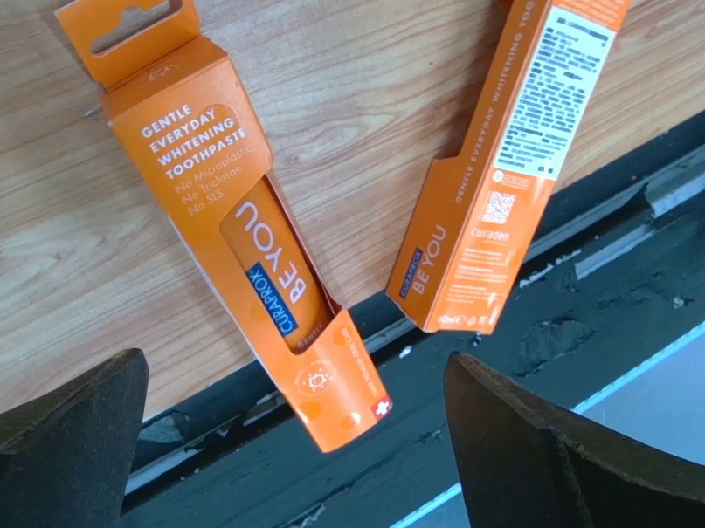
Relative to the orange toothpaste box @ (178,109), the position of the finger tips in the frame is lower.
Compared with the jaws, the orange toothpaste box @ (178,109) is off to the left.
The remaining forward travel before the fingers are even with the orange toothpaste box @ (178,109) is 5.2 cm.
